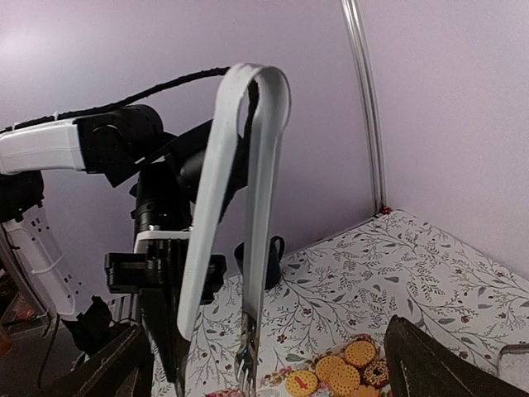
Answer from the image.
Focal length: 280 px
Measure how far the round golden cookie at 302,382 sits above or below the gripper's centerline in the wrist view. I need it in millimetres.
Down 306 mm
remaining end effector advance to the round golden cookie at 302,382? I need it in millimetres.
138 mm
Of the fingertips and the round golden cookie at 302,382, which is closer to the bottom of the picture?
The round golden cookie at 302,382
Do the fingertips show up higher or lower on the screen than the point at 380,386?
Higher
